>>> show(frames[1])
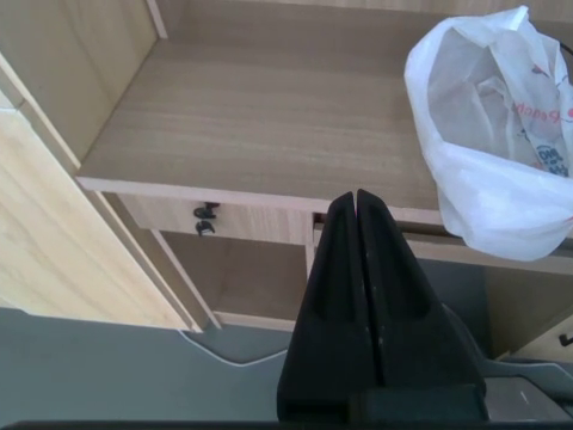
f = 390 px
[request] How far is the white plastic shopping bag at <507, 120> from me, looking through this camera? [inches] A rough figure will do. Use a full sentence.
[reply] The picture puts the white plastic shopping bag at <507, 120> at a depth of 22 inches.
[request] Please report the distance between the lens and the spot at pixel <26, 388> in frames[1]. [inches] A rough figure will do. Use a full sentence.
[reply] The range from the camera to the spot at pixel <26, 388> in frames[1] is 41 inches.
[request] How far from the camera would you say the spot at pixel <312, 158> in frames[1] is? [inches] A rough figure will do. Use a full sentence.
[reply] The picture puts the spot at pixel <312, 158> in frames[1] at a depth of 21 inches.
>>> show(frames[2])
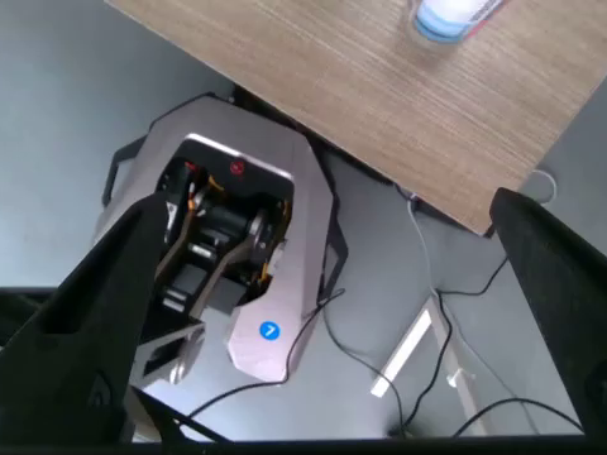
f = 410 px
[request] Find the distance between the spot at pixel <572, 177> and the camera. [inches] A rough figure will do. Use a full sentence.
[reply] The spot at pixel <572, 177> has a depth from the camera of 41 inches.
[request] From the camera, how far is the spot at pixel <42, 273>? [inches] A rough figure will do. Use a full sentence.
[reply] Looking through the camera, the spot at pixel <42, 273> is about 51 inches away.
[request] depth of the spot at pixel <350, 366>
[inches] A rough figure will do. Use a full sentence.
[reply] Seen from the camera, the spot at pixel <350, 366> lies at a depth of 49 inches.
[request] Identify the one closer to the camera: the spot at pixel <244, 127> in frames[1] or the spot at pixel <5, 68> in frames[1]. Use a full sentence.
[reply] In the comparison between the spot at pixel <244, 127> in frames[1] and the spot at pixel <5, 68> in frames[1], the closer to the camera is the spot at pixel <5, 68> in frames[1].
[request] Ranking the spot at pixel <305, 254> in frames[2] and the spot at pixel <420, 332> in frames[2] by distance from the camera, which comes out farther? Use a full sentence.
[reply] Comparing the spot at pixel <420, 332> in frames[2] and the spot at pixel <305, 254> in frames[2], the more distant object is the spot at pixel <420, 332> in frames[2].
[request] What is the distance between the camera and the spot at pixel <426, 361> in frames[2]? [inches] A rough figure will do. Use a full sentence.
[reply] The distance between the lens and the spot at pixel <426, 361> in frames[2] is 48 inches.
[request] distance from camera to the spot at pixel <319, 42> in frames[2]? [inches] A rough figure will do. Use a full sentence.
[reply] The spot at pixel <319, 42> in frames[2] sits 14 inches from the camera.
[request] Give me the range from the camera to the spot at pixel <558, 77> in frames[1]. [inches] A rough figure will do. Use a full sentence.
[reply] Looking through the camera, the spot at pixel <558, 77> in frames[1] is about 19 inches away.
